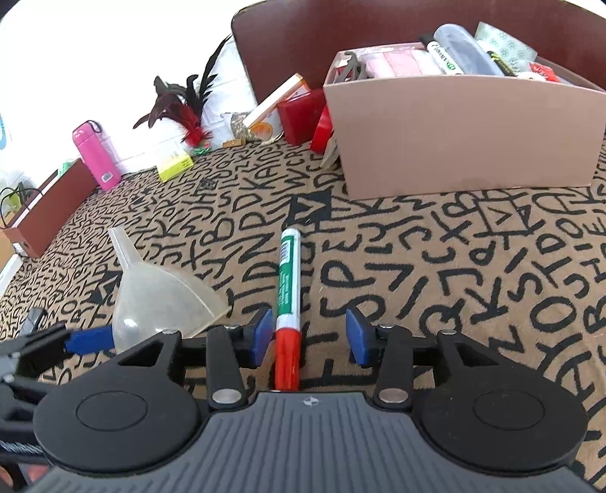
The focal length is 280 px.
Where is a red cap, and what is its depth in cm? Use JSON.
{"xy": [288, 359], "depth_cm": 15.9}
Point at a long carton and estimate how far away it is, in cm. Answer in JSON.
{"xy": [277, 101], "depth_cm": 38.1}
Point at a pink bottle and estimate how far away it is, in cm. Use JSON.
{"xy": [97, 156], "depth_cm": 53.2}
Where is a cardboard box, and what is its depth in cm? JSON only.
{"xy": [466, 129], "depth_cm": 20.0}
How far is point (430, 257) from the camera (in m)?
0.20
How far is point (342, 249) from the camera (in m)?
0.23
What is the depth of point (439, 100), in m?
0.19
